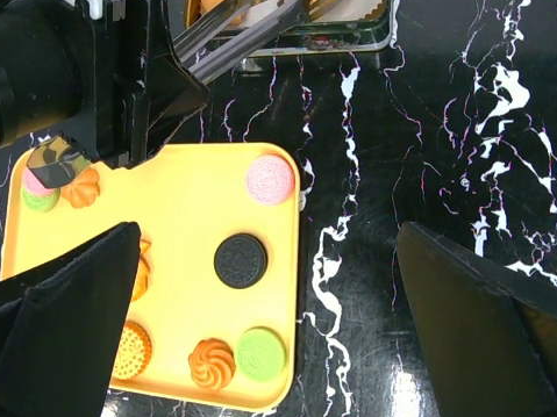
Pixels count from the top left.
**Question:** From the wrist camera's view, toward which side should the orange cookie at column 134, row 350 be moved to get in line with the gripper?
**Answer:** right

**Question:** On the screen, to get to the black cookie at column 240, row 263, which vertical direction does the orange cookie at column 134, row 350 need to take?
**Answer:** up

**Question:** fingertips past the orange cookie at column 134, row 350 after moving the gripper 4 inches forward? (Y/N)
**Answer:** Y

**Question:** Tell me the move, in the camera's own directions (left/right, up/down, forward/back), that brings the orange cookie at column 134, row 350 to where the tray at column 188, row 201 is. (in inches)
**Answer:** right 1.8 inches, up 5.2 inches and forward 0.6 inches

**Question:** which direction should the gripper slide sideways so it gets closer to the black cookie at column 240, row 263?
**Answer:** left

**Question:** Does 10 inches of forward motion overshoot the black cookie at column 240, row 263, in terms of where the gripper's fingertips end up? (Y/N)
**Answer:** Y

